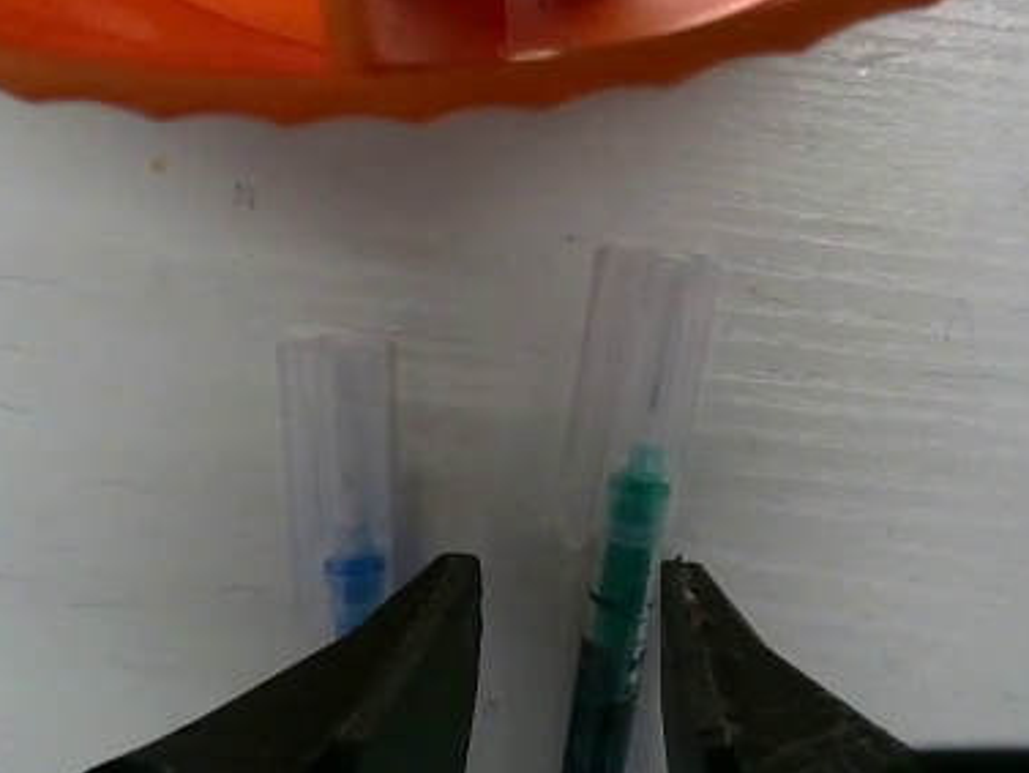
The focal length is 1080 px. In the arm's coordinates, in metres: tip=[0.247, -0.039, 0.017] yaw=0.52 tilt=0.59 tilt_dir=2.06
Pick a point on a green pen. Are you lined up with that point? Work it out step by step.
Green pen: pixel (604, 725)
Going straight down, the gripper lands at: (567, 557)
Offset right in the image ≈ 0.006 m
Offset up in the image ≈ -0.024 m
Image right, in the arm's axes = (cos(yaw), sin(yaw)) = (cos(0.52), sin(0.52)) = (0.868, 0.497)
Image up, in the arm's axes = (-sin(yaw), cos(yaw)) = (-0.497, 0.868)
Move = offset right · image right + offset up · image up = 0.006 · (0.868, 0.497) + (-0.024) · (-0.497, 0.868) = (0.017, -0.018) m
Target = tip + move = (0.247, -0.039) + (0.017, -0.018) = (0.264, -0.057) m
Distance to move = √(0.017² + (-0.018)²) = 0.025 m
Lined up (within 0.02 m)? 0.025 ≥ 0.02, so no
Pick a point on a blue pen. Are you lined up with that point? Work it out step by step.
Blue pen: pixel (339, 493)
Going straight down, the gripper lands at: (567, 557)
Offset right in the image ≈ -0.033 m
Offset up in the image ≈ 0.009 m
Image right, in the arm's axes = (cos(yaw), sin(yaw)) = (cos(0.52), sin(0.52)) = (0.868, 0.497)
Image up, in the arm's axes = (-sin(yaw), cos(yaw)) = (-0.497, 0.868)
Move = offset right · image right + offset up · image up = -0.033 · (0.868, 0.497) + 0.009 · (-0.497, 0.868) = (-0.033, -0.009) m
Target = tip + move = (0.247, -0.039) + (-0.033, -0.009) = (0.214, -0.048) m
Distance to move = √((-0.033)² + (-0.009)²) = 0.034 m
Lined up (within 0.02 m)? 0.034 ≥ 0.02, so no
